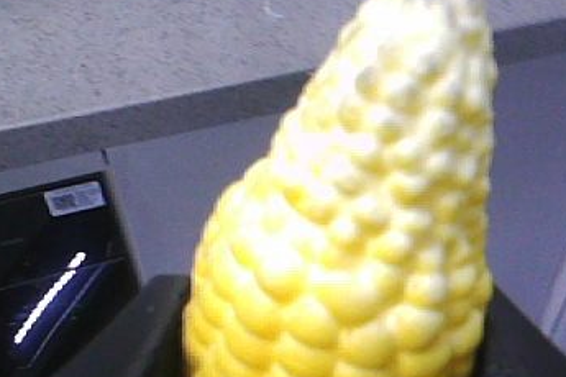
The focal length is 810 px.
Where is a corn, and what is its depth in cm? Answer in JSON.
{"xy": [345, 281], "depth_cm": 9.1}
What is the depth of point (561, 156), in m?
0.793
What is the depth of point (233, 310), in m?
0.096
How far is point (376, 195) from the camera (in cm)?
9.1
